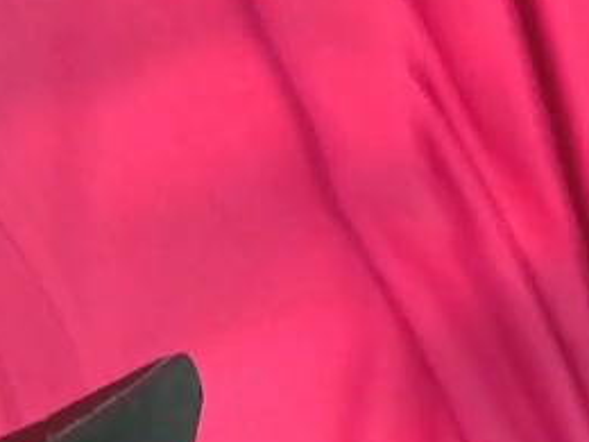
[request] Could you estimate how far pixel column 3, row 21 is from the camera? Report lengths in inches. No need to be exact.
[reply] 10
[request] the depth at pixel column 517, row 261? Report lengths in inches. No need to be exact.
[reply] 12
[request] What is the depth value of pixel column 429, row 123? Report lengths in inches. No need to be exact.
[reply] 11
